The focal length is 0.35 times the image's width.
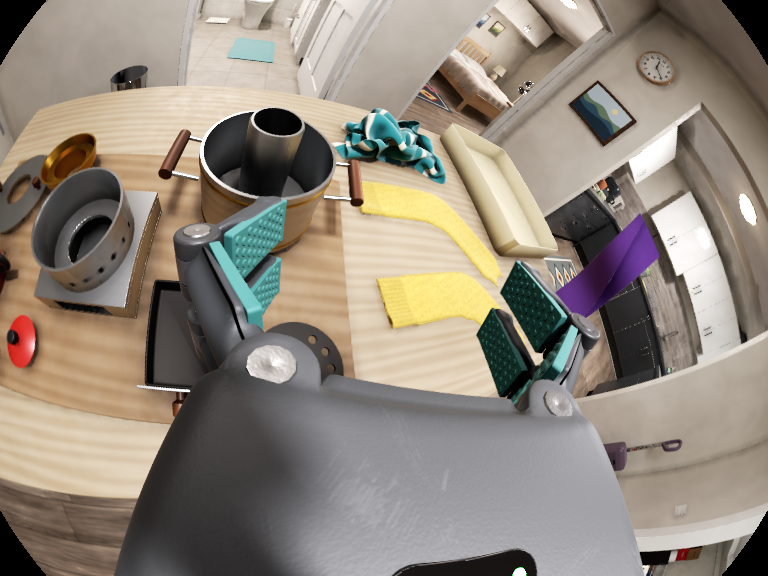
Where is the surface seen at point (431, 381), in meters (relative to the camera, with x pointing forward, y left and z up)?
(0.390, -0.073, -0.144)

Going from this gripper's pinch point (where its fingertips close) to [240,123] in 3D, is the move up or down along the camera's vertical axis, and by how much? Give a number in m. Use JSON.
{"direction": "up", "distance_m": 0.202}

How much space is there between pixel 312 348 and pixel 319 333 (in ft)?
0.070

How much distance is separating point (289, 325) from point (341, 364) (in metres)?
0.080

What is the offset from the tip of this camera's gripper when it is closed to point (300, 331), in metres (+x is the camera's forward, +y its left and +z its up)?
(0.180, 0.106, -0.059)

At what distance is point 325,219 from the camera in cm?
39.6

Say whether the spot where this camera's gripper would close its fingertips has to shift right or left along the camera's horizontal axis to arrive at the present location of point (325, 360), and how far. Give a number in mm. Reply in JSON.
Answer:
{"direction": "left", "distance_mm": 76}

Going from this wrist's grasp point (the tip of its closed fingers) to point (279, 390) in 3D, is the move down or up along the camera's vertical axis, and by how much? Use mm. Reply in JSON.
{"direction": "down", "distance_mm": 21}

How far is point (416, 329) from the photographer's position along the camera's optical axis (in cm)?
41.4

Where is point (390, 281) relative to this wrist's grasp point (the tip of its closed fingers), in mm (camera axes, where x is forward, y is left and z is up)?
(289, -5, 4)

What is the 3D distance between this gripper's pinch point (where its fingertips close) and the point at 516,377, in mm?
74

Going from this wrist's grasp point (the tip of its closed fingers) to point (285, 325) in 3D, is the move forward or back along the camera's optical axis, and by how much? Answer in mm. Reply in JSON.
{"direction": "forward", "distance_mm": 173}

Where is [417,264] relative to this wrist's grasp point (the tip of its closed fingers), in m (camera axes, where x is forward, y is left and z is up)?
(0.341, -0.054, 0.035)

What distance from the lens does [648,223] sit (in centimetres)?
273.8

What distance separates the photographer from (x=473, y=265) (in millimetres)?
556

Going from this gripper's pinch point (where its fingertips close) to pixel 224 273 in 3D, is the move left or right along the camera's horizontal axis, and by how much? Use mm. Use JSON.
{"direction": "left", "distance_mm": 43}

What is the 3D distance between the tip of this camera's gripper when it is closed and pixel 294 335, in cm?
21.6

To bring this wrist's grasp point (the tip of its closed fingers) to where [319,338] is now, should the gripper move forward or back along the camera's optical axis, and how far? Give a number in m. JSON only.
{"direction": "forward", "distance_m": 0.189}

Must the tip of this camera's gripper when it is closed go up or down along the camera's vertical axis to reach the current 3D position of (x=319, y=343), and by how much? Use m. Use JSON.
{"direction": "down", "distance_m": 0.074}

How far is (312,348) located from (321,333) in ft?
0.075
